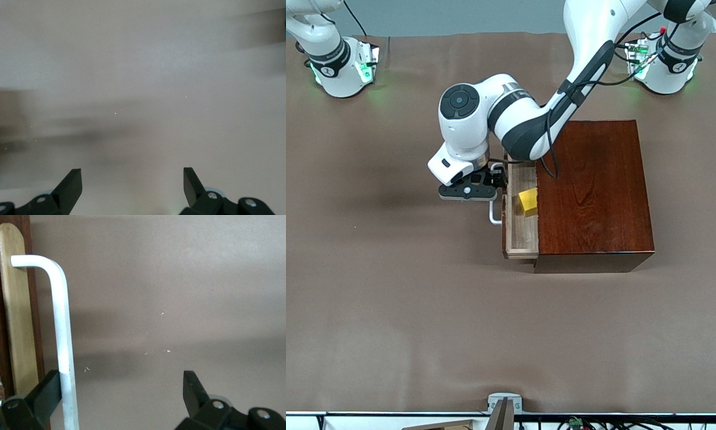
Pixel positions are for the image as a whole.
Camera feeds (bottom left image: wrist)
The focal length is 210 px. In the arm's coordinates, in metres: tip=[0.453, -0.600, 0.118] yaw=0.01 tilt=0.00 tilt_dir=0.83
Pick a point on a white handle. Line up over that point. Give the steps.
White handle: at (63, 335)
Spot straight below the gripper: (129, 341)
Gap right in the picture ≈ -0.039 m
Gap up in the picture ≈ 0.044 m
Picture right, in the arm's axes = (cos(yaw), sin(yaw)) = (cos(0.01), sin(0.01)) = (1.000, 0.010)
Picture up, in the arm's axes = (-sin(yaw), cos(yaw)) = (-0.010, 1.000)
Move = gap right · picture right + gap up · picture up = -0.039 · (1.000, 0.010) + 0.044 · (-0.010, 1.000) = (-0.039, 0.044) m
Goal = tip + move = (0.453, -0.600) + (-0.039, 0.044) = (0.414, -0.556) m
Distance to move = √((-0.039)² + 0.044²) = 0.059 m
Lined up before moving (within 0.02 m)? 0.059 ≥ 0.02, so no
